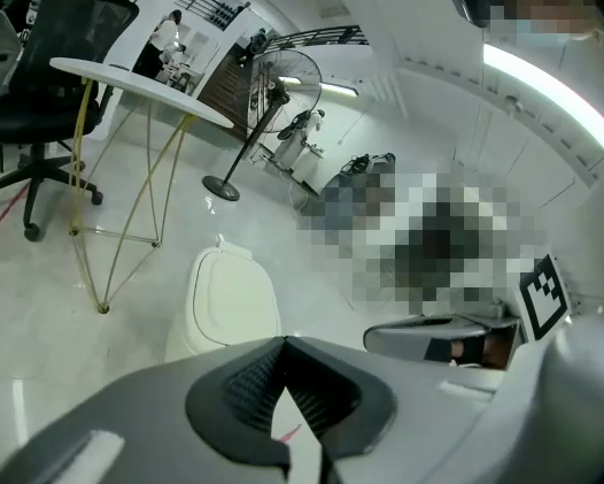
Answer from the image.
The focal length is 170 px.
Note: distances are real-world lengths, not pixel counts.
The straight-line distance between pixel x=417, y=194 and pixel x=192, y=194 is 3.23 metres.
When pixel x=333, y=281 and pixel x=192, y=194 are compared by camera distance, the farther is pixel x=333, y=281.
Measured from the camera, pixel x=257, y=196 is 2.22 metres away.
The camera depth at pixel x=194, y=144 is 1.48 metres.
Pixel x=416, y=163 sits 2.67 metres from the camera.
